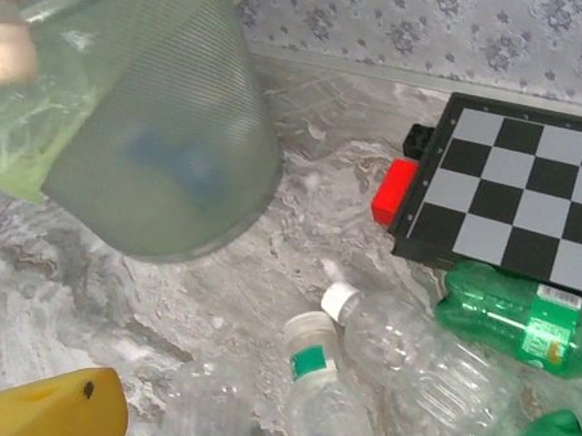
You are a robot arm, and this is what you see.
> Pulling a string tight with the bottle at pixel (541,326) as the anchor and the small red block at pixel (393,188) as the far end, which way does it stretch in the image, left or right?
Left.
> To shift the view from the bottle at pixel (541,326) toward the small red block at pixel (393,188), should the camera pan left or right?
Left.
